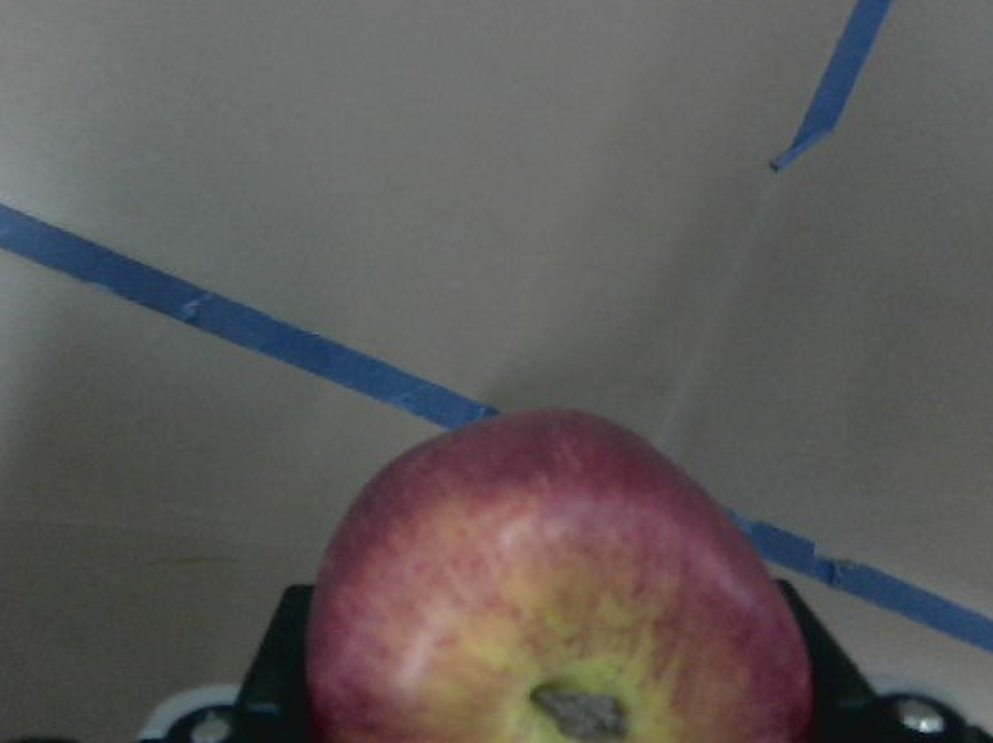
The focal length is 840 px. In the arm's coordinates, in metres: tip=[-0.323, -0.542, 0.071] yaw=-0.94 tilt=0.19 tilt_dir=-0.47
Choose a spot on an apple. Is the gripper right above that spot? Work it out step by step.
Apple: pixel (529, 581)
Where the gripper would land: (533, 612)
Gap right in the image ≈ -0.009 m
Gap up in the image ≈ 0.019 m
Image right, in the arm's axes = (cos(yaw), sin(yaw)) = (cos(-0.94), sin(-0.94)) = (0.590, -0.808)
Image up, in the arm's axes = (-sin(yaw), cos(yaw)) = (0.808, 0.590)
Move = gap right * image right + gap up * image up = -0.009 * (0.590, -0.808) + 0.019 * (0.808, 0.590) = (0.010, 0.018) m
New position = tip + move = (-0.323, -0.542) + (0.010, 0.018) = (-0.313, -0.524) m
Length of the move = sqrt(0.010^2 + 0.018^2) = 0.021 m
Lined up (within 0.02 m)? 0.021 >= 0.02, so no
